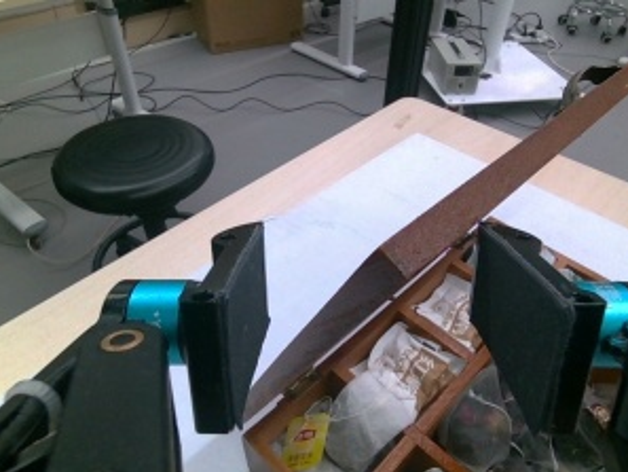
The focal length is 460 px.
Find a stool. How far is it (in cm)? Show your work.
Pixel: (134, 164)
Opposite edges: (78, 206), (209, 140)
Size in pixels = sqrt((209 - 78)**2 + (206 - 140)**2) = 147 px
True size ~ 28.4 cm
Distance from the camera = focal length * true size / size in pixels = 460 * 28.4 / 147 = 88.9 cm
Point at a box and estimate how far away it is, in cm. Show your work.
Pixel: (237, 24)
Opposite edges: (197, 26), (301, 26)
Size in pixels = 301 - 197 = 104 px
True size ~ 53.8 cm
Distance from the camera = focal length * true size / size in pixels = 460 * 53.8 / 104 = 238.0 cm
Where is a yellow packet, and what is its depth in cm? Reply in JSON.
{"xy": [305, 430], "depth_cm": 25.2}
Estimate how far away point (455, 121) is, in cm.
63.1
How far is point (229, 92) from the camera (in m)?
2.04
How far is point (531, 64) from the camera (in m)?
2.15
